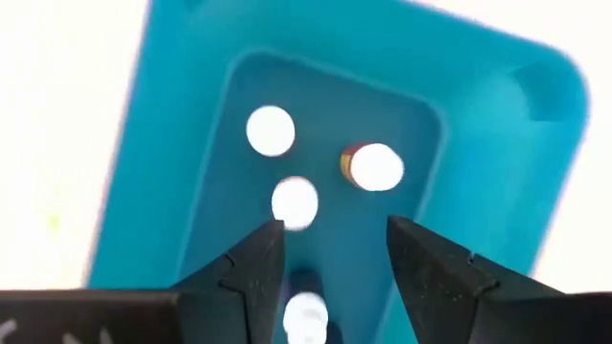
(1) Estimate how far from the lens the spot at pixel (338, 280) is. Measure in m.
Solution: 0.16
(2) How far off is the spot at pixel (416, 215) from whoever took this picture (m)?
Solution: 0.16
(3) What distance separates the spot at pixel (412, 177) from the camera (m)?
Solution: 0.15
